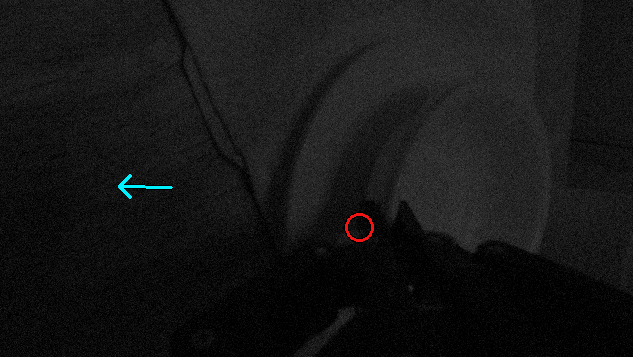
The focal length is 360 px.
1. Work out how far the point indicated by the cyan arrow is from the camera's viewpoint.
Approximately 13.0 centimetres.
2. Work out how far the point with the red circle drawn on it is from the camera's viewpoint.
Approximately 15.7 centimetres.
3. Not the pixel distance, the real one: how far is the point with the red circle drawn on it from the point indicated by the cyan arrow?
Approximately 9.5 centimetres.
